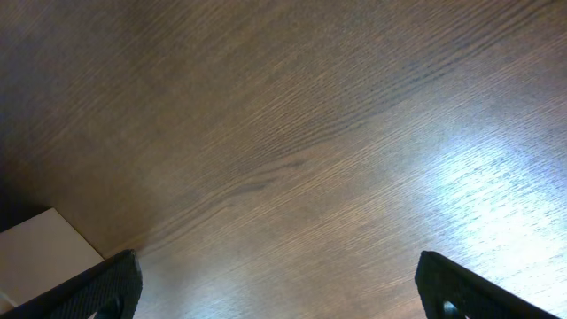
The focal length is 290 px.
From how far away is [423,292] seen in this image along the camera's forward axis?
0.092m

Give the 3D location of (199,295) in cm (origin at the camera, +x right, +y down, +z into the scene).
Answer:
(-10.8, 18.2, 38.0)

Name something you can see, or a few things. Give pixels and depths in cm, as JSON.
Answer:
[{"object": "table", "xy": [484, 191], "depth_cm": 29.5}]

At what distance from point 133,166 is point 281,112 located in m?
0.185

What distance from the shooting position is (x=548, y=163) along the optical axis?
0.918 ft

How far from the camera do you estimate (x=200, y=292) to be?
14.91 inches

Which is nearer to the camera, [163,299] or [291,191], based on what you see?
[291,191]

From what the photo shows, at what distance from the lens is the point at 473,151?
284 millimetres

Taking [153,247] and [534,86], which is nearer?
[534,86]

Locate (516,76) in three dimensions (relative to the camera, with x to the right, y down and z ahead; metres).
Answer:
(0.215, -0.075, 0.260)

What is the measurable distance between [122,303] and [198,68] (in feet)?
0.819

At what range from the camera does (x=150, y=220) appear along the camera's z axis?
1.159ft

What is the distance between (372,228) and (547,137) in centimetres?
18.8

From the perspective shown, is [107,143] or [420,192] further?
[107,143]

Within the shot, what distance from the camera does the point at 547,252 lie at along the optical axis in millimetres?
307

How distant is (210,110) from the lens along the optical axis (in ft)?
0.994

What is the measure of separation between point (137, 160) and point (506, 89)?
0.387 meters

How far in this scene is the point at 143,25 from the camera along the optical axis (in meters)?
0.285
